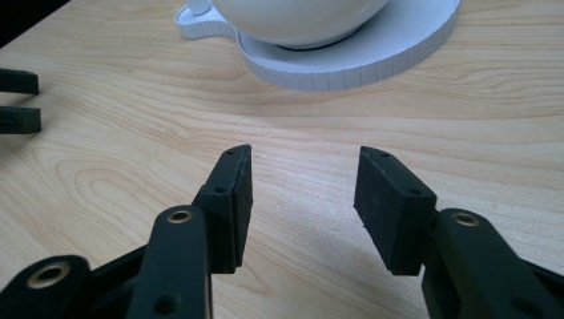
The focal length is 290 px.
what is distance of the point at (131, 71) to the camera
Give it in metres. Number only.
0.28
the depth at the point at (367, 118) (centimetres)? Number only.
17
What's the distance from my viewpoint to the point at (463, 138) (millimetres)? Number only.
144
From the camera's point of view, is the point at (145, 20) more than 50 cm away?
nope
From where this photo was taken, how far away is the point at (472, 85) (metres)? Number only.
0.16
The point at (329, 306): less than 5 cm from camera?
nope
